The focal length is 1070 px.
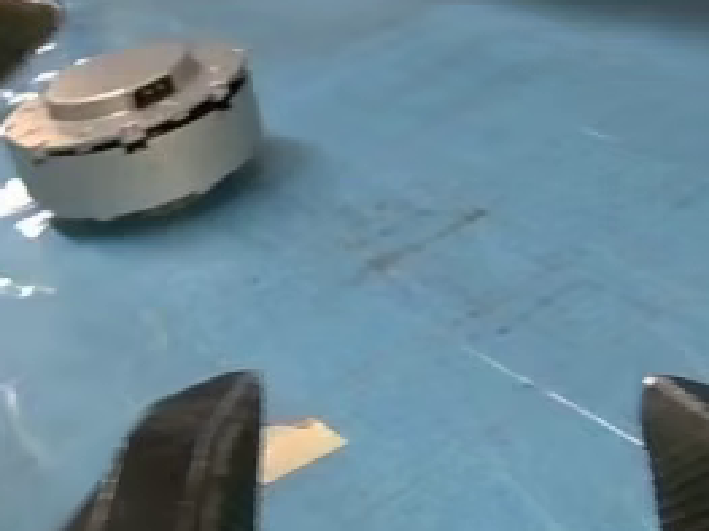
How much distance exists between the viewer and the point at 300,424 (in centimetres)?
25.8

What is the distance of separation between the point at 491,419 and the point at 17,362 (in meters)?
0.14

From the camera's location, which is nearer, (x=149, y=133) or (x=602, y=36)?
(x=149, y=133)

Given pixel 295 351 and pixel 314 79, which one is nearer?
pixel 295 351

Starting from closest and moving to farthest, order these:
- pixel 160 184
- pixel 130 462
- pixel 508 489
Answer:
pixel 130 462, pixel 508 489, pixel 160 184

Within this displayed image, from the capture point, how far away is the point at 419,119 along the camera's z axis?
409 mm

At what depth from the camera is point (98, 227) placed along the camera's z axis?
37.3cm

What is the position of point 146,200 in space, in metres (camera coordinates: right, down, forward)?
(-0.072, -0.022, 0.370)

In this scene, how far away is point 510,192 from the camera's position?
0.34 meters

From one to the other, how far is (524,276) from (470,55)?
18.9 centimetres

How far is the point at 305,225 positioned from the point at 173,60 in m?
0.09

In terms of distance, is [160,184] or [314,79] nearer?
[160,184]

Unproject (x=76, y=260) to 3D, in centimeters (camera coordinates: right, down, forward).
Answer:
(-9.3, -0.2, 35.4)

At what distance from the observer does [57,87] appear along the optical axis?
1.264 feet

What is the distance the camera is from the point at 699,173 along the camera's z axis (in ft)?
1.09

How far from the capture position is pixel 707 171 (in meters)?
0.33

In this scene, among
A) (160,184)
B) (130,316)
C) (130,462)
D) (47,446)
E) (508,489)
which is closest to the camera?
(130,462)

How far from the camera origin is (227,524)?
7.7 centimetres

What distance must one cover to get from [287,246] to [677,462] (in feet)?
0.82

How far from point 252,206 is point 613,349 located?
0.496 feet

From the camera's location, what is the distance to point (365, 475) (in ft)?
0.78

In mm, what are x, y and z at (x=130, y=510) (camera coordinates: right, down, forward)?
(-16, 17, 74)

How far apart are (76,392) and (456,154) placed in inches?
6.31
